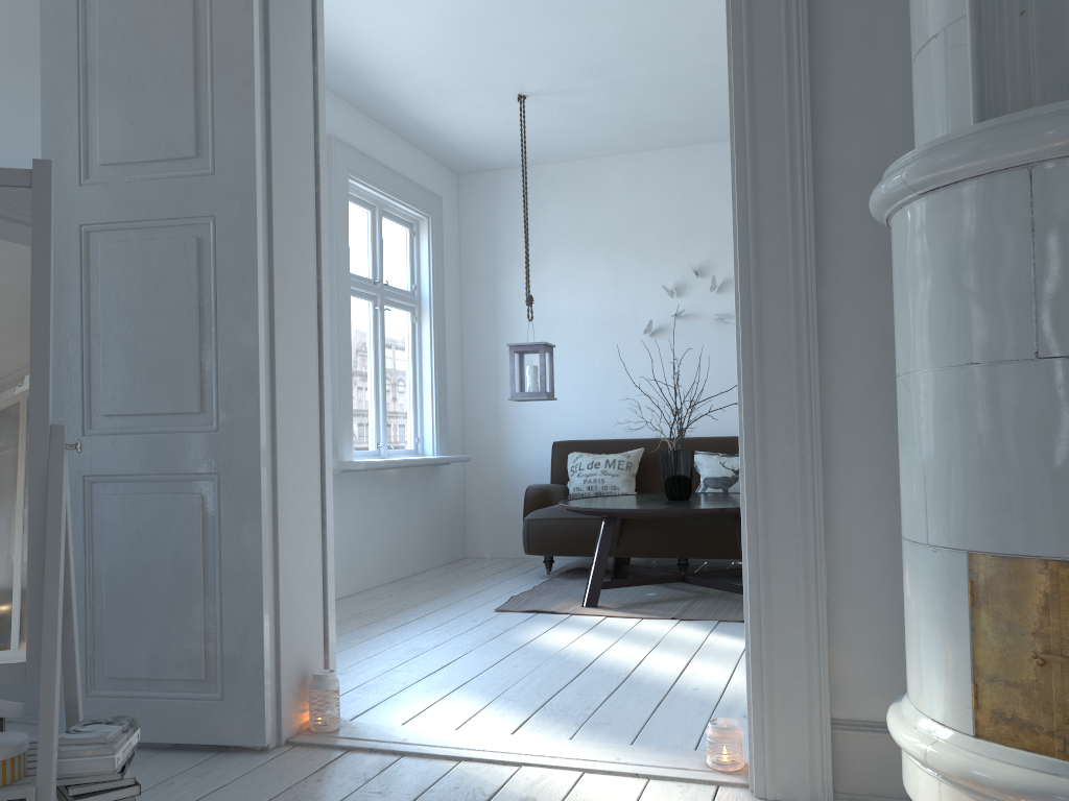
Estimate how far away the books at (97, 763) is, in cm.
200.8
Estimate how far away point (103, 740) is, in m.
1.997
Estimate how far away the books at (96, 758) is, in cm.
200.0
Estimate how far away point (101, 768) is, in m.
2.002
